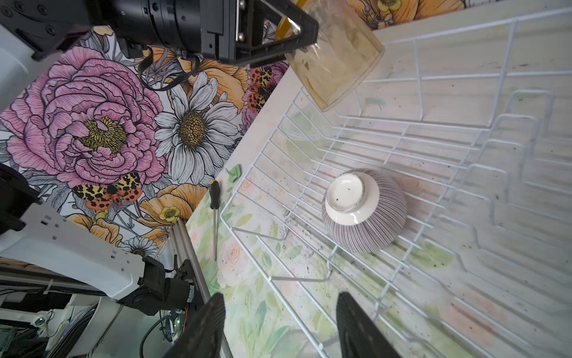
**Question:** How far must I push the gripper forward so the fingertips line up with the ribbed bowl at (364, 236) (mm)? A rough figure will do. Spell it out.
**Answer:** One hundred twenty-six millimetres.

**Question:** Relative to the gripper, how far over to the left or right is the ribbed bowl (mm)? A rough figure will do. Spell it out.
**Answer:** Right one hundred two millimetres.

